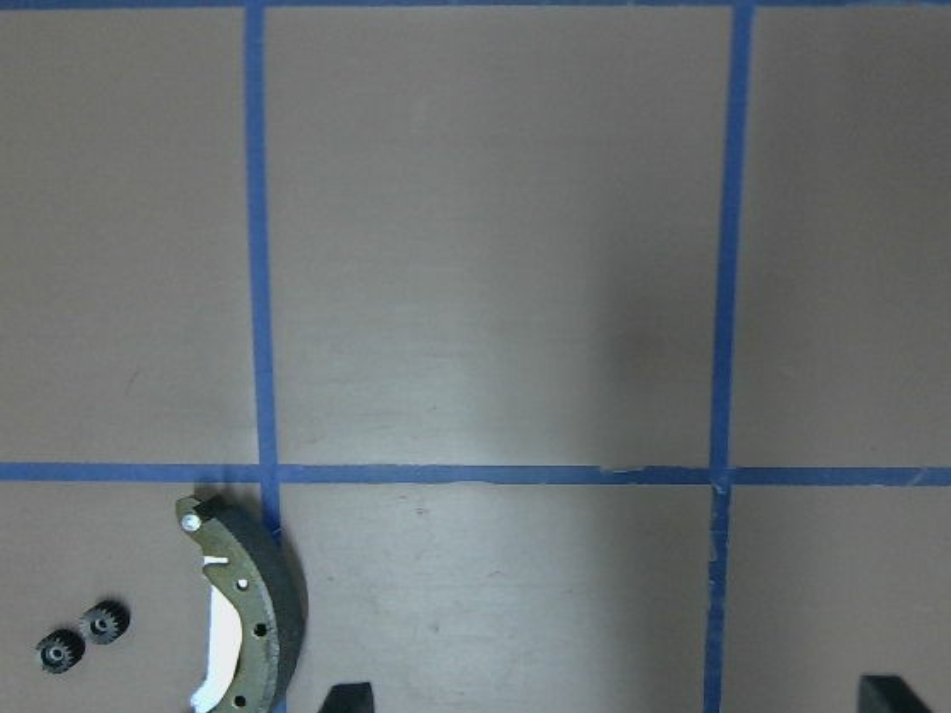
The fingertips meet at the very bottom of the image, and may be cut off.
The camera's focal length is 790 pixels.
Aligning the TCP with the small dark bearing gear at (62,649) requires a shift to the left.
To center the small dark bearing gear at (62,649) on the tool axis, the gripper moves 11 inches left and 4 inches down.
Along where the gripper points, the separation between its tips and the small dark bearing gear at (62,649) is 10 inches.
